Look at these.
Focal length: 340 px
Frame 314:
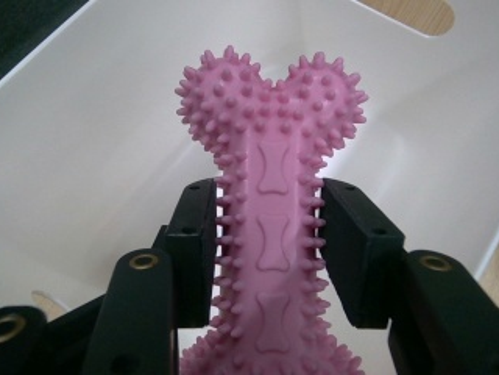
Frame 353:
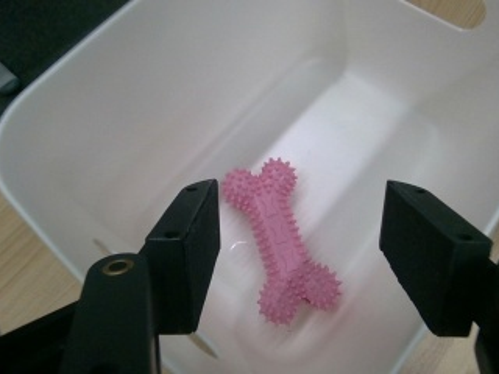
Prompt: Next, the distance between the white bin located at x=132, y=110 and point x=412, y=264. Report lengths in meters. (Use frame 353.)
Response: I get 0.180 m.

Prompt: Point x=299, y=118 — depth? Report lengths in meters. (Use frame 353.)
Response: That's 0.298 m.

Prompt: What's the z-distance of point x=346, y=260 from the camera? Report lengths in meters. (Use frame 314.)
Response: It's roughly 0.081 m from the lens.

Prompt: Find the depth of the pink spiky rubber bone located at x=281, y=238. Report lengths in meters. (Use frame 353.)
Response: It's about 0.233 m away.

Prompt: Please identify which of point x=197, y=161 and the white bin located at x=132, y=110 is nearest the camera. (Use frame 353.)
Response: Closer: the white bin located at x=132, y=110

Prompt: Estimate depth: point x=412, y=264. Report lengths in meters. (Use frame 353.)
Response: Point x=412, y=264 sits about 0.084 m away.

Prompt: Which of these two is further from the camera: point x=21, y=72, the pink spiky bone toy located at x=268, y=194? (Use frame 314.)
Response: Looks like point x=21, y=72.

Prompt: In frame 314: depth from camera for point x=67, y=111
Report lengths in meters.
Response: Close to 0.169 m.

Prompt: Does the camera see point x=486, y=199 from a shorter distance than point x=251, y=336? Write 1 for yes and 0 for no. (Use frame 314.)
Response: 0

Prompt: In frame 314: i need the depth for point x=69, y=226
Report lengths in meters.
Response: Estimated at 0.211 m.

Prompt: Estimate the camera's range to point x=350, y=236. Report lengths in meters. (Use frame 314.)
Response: I'd estimate 0.079 m.

